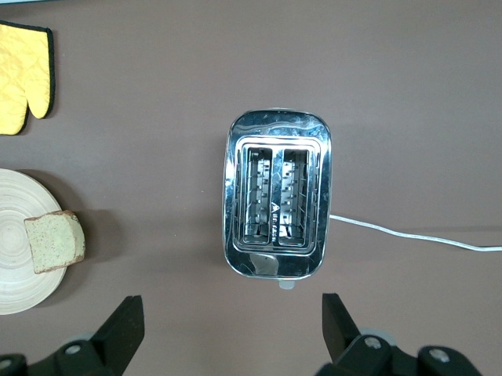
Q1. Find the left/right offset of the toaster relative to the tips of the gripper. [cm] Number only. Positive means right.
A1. 5.1

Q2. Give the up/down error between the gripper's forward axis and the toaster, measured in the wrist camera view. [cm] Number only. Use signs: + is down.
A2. -0.5

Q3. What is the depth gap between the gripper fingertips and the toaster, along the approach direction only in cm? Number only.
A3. 27.6

